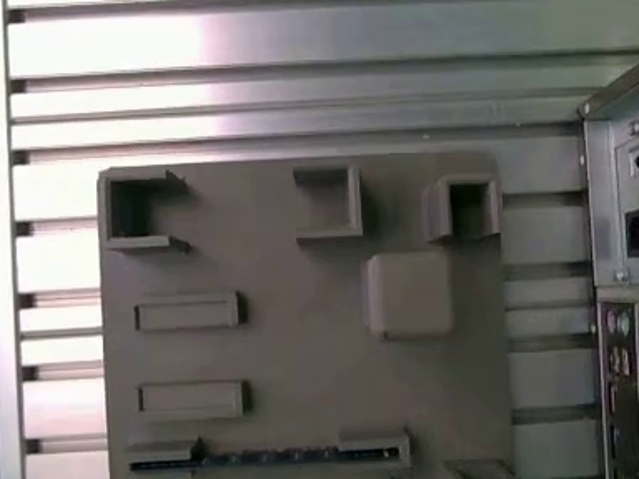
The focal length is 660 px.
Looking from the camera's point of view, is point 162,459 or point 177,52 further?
point 177,52

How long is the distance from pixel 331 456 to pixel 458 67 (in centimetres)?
22.2

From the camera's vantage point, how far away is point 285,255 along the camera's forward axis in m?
0.36

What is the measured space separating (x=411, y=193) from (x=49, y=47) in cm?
21.8

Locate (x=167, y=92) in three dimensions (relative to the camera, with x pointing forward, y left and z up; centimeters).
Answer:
(37.2, 8.4, 8.2)

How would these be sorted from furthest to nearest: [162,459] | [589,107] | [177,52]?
[177,52] → [589,107] → [162,459]

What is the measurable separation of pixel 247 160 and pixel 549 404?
0.701 ft

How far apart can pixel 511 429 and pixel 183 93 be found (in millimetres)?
258

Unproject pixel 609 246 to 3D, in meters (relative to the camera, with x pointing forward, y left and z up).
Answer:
(0.351, -0.157, -0.004)

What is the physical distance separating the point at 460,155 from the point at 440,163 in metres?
0.01

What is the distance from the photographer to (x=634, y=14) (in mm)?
373

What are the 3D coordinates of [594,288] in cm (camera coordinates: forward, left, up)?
(35.5, -15.0, -2.7)

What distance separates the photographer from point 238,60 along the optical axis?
0.37 m

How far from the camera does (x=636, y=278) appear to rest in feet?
1.09

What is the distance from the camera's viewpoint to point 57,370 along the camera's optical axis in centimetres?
36.2

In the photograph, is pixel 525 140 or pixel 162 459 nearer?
pixel 162 459

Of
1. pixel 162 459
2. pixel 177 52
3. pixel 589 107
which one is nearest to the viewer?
pixel 162 459

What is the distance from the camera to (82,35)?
0.38 metres

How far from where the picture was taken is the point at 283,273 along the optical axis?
0.36 metres

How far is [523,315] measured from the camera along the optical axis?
1.186 feet

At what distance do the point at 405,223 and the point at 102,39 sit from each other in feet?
0.65

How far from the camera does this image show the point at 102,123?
37.1 cm

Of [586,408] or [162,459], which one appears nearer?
[162,459]
